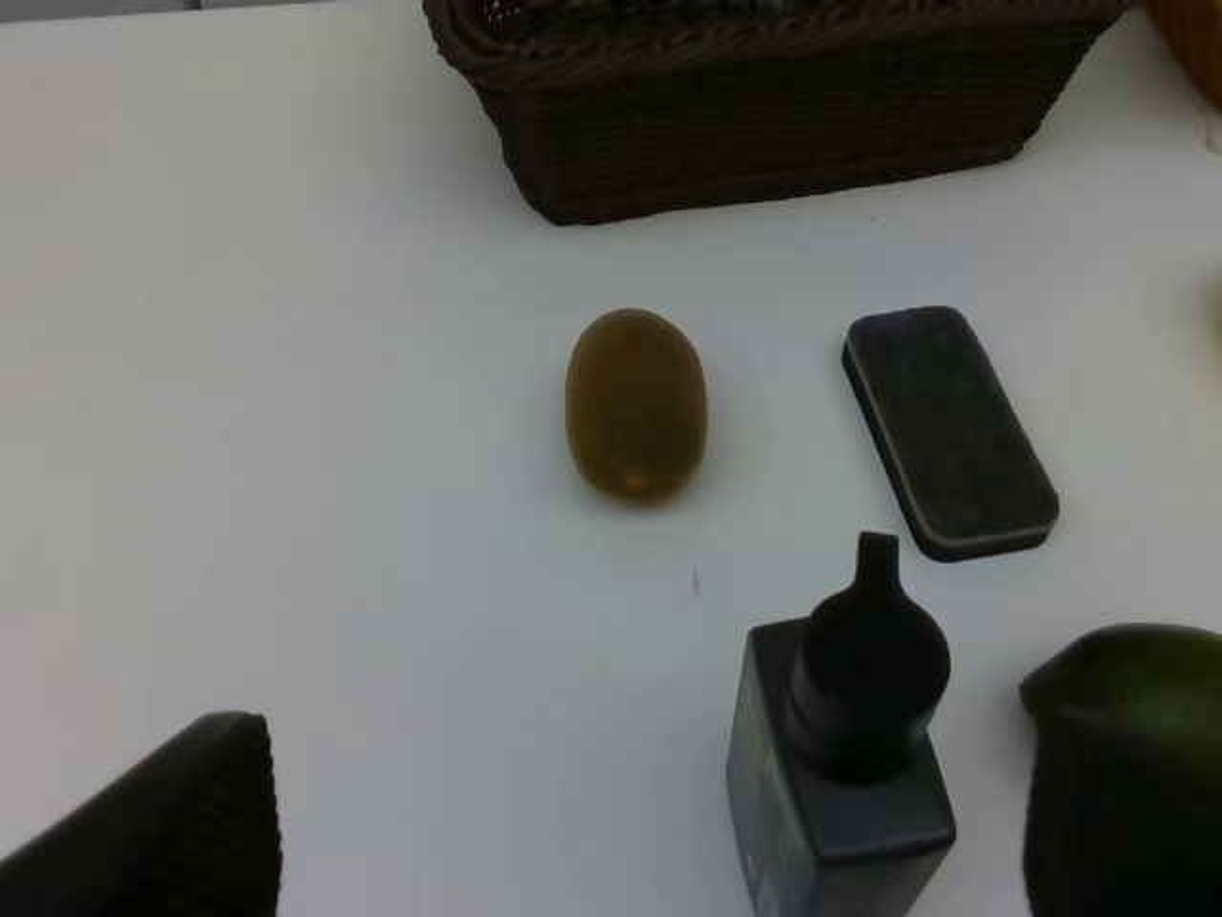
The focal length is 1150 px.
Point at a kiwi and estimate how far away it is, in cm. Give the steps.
Position in the image: (634, 402)
Opposite edges: (566, 406), (707, 406)
Apparent size = 707 - 566 = 141 px
Actual size ≈ 5.3 cm
Depth = focal length · actual size / apparent size = 1150 · 5.3 / 141 = 43.2 cm
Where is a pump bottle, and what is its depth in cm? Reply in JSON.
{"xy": [850, 755], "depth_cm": 26.7}
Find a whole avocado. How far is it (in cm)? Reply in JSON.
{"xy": [1127, 679], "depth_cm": 35.2}
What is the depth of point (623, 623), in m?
0.414
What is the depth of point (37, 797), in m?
0.382
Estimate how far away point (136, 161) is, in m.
0.553
